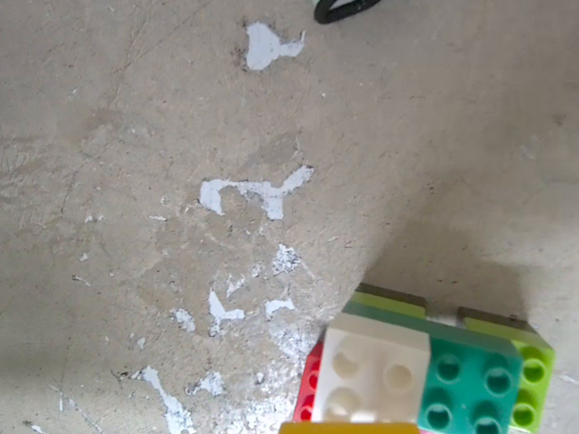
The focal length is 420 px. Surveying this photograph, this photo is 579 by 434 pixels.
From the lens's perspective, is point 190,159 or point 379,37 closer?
point 379,37

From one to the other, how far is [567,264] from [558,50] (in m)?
0.088

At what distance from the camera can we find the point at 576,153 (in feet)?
0.564

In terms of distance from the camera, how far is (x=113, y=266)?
0.240 m

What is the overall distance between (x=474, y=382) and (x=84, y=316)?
207mm

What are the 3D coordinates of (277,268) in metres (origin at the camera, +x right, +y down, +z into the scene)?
(-0.005, 0.025, 0.213)

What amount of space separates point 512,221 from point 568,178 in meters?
0.029

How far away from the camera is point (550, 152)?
6.89 inches

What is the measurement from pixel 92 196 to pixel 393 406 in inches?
7.56

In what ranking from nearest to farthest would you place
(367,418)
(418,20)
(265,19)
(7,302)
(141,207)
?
(367,418) < (418,20) < (265,19) < (141,207) < (7,302)

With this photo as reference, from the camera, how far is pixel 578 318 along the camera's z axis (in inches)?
6.78

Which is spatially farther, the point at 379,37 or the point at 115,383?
the point at 115,383

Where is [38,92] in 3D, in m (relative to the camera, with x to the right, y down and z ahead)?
(-0.133, -0.062, 0.250)

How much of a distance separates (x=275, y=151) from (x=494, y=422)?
14.5 centimetres

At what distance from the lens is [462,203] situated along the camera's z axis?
0.186 meters

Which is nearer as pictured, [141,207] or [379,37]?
[379,37]

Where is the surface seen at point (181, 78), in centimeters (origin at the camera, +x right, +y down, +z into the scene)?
(-5.2, -6.4, 22.5)

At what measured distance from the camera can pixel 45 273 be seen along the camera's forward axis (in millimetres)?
252

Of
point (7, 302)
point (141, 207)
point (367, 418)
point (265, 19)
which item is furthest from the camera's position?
point (7, 302)

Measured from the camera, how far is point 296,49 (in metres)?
0.207

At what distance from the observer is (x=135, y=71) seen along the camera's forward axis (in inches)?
9.16

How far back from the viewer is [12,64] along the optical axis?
0.254 meters
